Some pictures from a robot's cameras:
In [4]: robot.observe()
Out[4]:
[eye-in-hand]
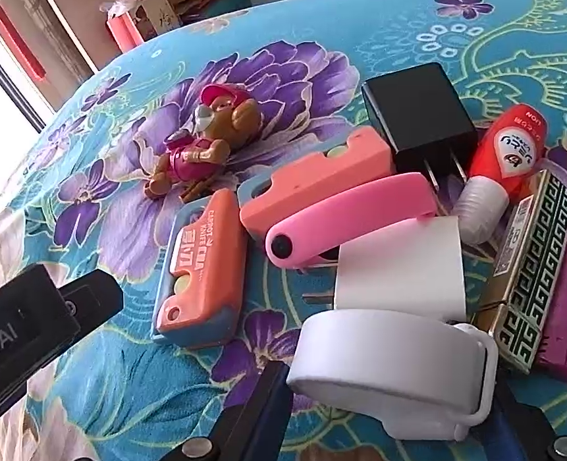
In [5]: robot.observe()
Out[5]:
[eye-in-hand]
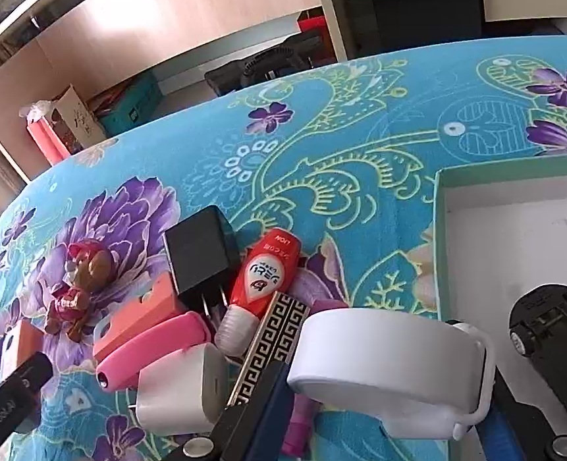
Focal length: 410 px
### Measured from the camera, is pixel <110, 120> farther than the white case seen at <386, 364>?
Yes.

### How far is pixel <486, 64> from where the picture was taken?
Around 29.1 centimetres.

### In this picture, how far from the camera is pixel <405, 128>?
Around 27.1 centimetres.

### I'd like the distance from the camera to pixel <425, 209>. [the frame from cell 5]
Around 22.4 centimetres.

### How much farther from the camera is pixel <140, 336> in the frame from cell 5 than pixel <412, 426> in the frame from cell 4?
8.6 centimetres.

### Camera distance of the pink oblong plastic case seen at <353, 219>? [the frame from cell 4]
Around 12.7 centimetres.

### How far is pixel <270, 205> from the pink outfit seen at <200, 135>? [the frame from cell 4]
Around 8.0 centimetres.

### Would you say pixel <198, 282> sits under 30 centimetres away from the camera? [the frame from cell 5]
Yes.

